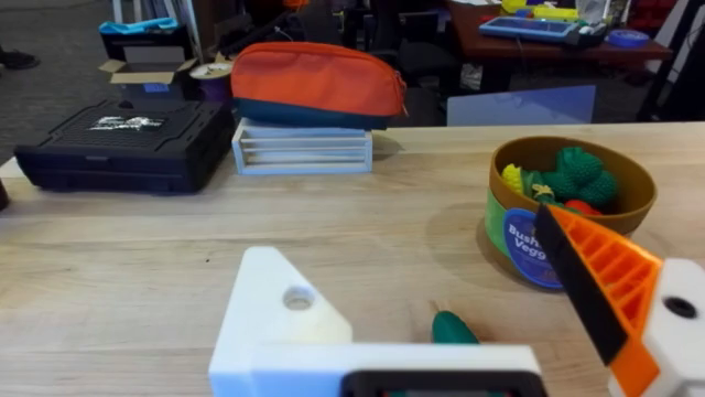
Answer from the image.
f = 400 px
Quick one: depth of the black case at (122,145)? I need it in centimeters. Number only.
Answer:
47.9
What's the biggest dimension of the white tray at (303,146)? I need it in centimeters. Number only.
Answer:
18.2
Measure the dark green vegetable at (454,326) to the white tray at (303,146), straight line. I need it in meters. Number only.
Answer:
0.318
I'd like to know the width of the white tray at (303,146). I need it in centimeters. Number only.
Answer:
6.0
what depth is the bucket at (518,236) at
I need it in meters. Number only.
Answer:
0.356
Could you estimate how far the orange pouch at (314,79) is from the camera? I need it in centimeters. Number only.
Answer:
51.5
